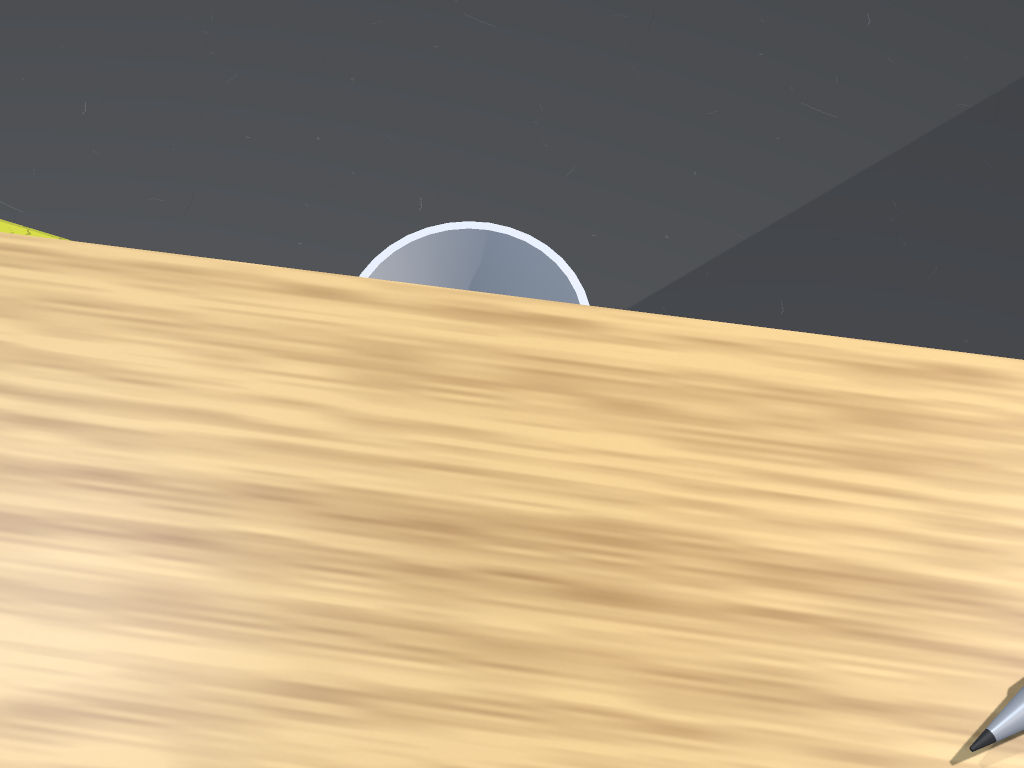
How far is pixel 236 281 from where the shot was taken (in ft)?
1.161

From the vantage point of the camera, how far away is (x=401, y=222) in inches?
55.66

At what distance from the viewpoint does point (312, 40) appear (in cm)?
150.9

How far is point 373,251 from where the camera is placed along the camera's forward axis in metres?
1.400

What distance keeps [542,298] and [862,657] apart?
26.6 centimetres

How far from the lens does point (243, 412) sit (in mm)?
339

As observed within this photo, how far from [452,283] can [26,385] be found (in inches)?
9.57

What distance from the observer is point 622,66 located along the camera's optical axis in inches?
58.73

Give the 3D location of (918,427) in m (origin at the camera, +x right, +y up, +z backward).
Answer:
(0.088, -0.009, -0.336)

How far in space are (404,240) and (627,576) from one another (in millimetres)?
245

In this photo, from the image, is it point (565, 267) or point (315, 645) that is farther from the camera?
point (565, 267)

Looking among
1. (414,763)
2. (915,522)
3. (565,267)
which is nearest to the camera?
(414,763)

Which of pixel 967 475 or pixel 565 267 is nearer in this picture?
pixel 967 475

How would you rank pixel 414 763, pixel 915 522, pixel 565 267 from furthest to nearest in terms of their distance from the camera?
1. pixel 565 267
2. pixel 915 522
3. pixel 414 763

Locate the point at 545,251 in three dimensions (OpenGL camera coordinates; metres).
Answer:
(0.012, 0.046, -0.538)

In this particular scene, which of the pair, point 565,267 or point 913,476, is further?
point 565,267

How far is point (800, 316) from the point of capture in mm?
1367

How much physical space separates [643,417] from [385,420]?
0.056 m

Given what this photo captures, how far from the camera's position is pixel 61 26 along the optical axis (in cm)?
151.9

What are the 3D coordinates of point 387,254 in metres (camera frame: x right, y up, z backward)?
(-0.043, 0.045, -0.538)

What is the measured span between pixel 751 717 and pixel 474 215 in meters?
1.134

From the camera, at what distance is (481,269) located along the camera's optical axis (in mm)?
561

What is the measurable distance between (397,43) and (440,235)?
1.006 meters
